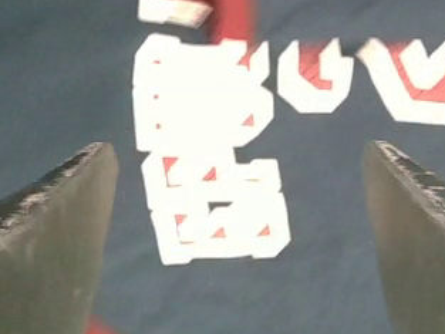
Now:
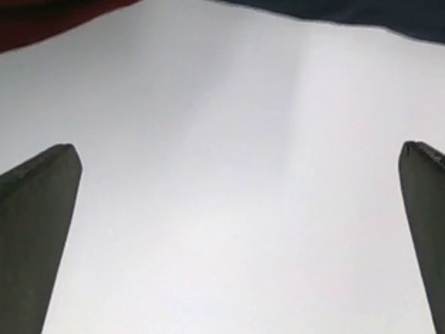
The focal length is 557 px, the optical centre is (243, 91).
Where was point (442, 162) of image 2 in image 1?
on the gripper
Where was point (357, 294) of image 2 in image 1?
out of view
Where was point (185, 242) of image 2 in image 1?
out of view
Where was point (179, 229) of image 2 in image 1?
out of view
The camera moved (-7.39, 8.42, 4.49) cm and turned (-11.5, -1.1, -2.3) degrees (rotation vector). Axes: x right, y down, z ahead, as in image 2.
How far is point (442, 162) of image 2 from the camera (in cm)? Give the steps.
Same point in image 1: it moves with the camera, so can't triangulate
Depth ~ 12.4 cm
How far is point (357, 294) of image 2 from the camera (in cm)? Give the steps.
Same point in image 1: out of view, so can't triangulate
Depth ~ 25.1 cm
